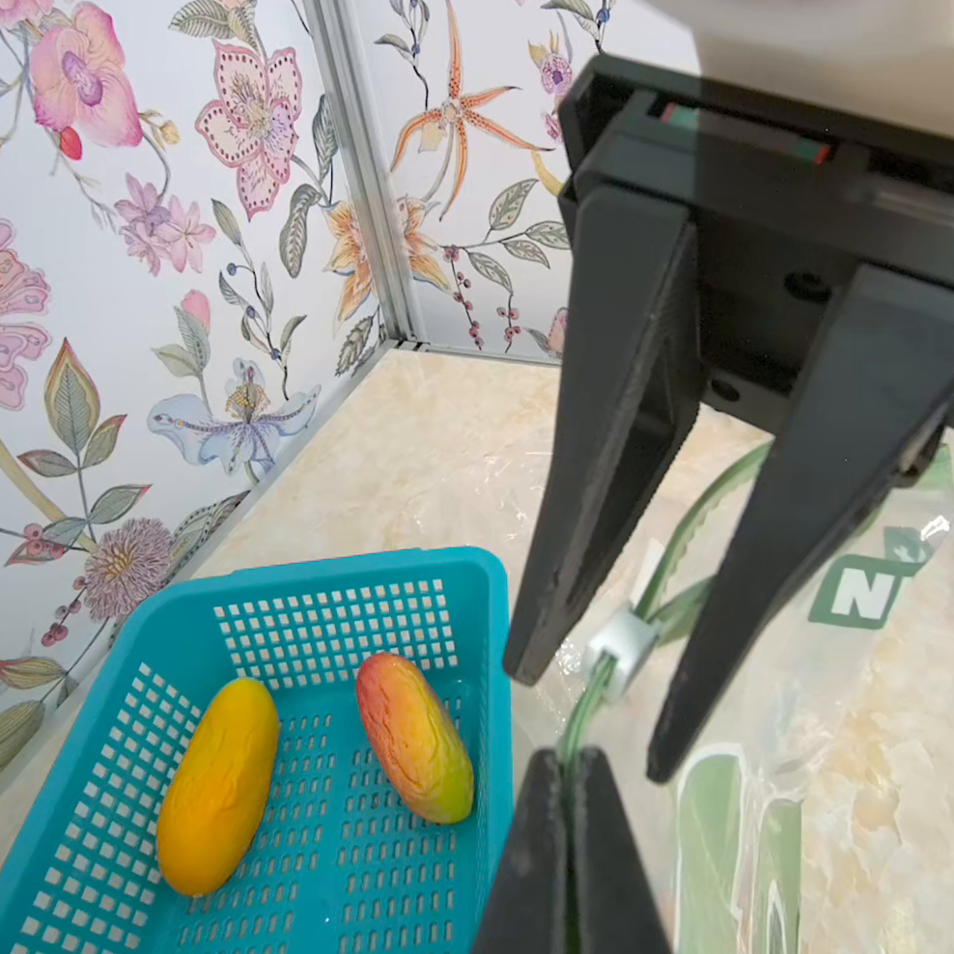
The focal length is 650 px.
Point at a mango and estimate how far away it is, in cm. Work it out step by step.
Pixel: (416, 743)
Edge pixels: (372, 656), (456, 823)
Size in the image = √((456 - 372)² + (823 - 656)²) = 187 px
Real size ≈ 11.7 cm
Distance from the camera = focal length · real size / size in the image = 650 · 11.7 / 187 = 40.7 cm
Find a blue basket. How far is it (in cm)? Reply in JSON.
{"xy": [339, 924], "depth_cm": 39.0}
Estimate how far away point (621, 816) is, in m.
0.080
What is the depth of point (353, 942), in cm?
38.3
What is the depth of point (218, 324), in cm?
65.7
